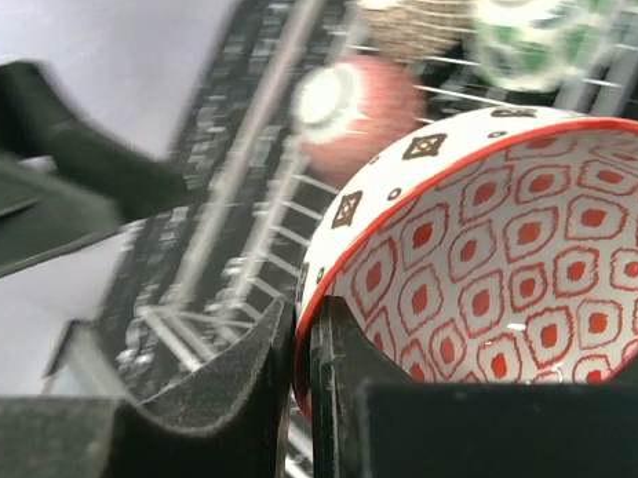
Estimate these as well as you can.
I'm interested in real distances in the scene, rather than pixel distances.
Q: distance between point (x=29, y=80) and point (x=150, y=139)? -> 51.5 cm.
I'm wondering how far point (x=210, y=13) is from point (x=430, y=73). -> 41.8 cm.
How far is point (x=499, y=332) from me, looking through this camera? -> 19.0 cm.
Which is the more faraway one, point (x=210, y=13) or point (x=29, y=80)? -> Point (x=210, y=13).
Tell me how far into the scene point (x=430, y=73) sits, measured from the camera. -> 49.3 cm.
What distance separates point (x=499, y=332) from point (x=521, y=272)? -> 2.3 cm.
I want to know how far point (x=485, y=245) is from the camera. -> 18.4 cm.
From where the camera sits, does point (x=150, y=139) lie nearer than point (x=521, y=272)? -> No.
